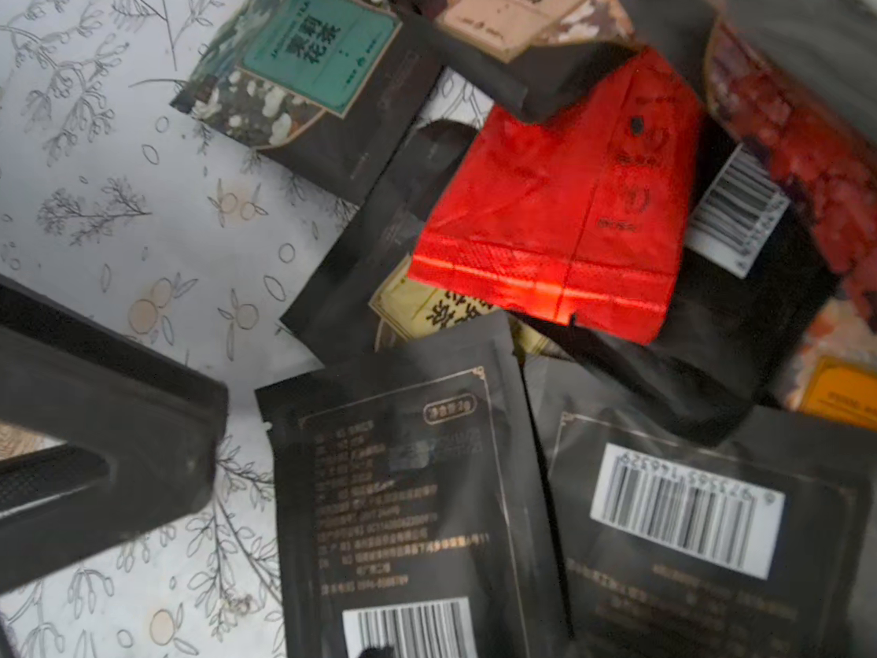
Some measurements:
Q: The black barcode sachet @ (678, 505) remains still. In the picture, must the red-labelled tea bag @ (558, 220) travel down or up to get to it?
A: Down.
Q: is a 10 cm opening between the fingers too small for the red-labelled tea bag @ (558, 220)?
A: No.
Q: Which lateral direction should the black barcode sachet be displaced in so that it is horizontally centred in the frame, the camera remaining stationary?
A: Left.
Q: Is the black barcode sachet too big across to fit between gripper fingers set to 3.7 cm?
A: No.
